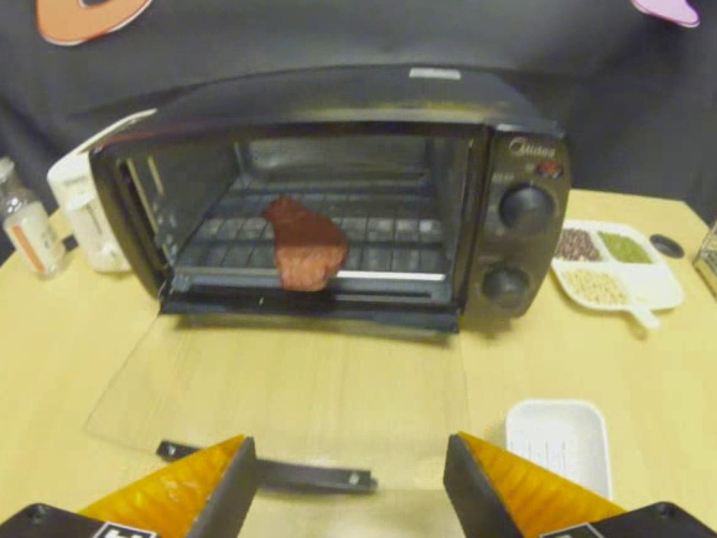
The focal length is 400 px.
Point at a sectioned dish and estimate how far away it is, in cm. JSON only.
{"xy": [616, 264], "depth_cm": 37.6}
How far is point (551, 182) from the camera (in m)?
0.223
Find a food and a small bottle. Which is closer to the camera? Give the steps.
Food: pixel (304, 242), depth ≈ 33.4 cm
Small bottle: pixel (27, 227), depth ≈ 37.7 cm
Comparison: 33.4 < 37.7
Closer to the camera: food
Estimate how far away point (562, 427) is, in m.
0.238
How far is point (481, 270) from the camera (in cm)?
28.6
